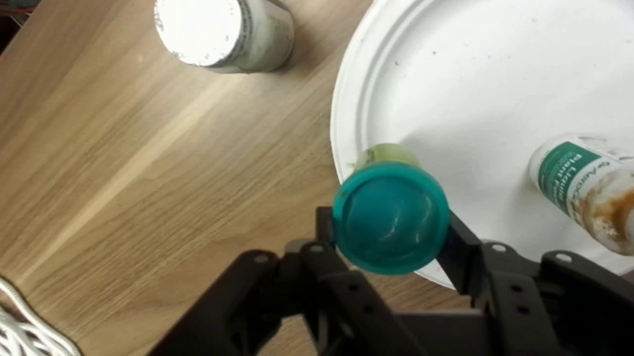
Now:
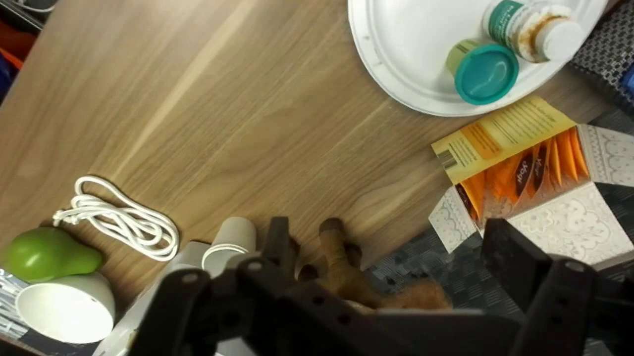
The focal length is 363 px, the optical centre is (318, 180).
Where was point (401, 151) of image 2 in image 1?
hidden
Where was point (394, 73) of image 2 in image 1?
hidden
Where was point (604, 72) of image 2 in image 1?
out of view
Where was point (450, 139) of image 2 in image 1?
hidden
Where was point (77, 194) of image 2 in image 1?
out of view
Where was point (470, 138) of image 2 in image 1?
hidden
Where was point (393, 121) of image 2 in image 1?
[388, 280]
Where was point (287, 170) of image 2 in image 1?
hidden
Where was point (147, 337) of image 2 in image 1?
on the gripper
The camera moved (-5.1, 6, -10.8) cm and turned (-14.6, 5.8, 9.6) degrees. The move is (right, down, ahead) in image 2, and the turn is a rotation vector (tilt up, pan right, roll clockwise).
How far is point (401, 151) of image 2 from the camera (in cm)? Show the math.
Same point in image 1: hidden, so can't triangulate
Estimated depth ≈ 40.9 cm
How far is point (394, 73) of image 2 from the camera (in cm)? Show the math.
Same point in image 1: hidden, so can't triangulate
Estimated depth ≈ 34.5 cm
